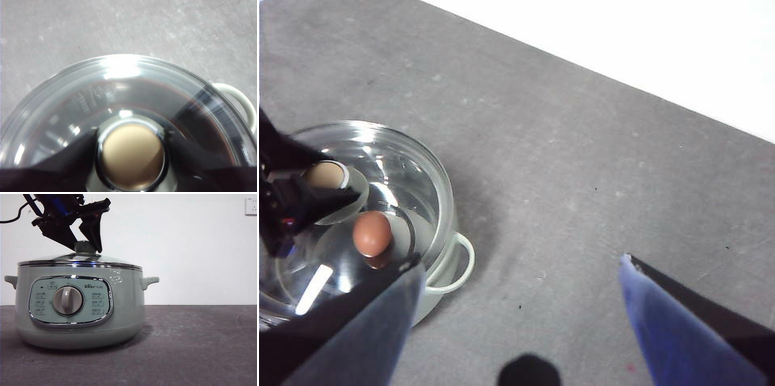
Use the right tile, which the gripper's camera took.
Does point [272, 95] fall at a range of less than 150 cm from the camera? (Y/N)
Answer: Y
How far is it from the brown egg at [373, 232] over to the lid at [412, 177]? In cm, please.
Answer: 8.4
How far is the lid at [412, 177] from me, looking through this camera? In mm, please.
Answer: 466
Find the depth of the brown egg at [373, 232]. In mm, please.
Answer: 429
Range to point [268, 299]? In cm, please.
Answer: 35.4
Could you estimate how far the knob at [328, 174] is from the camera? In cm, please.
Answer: 34.5
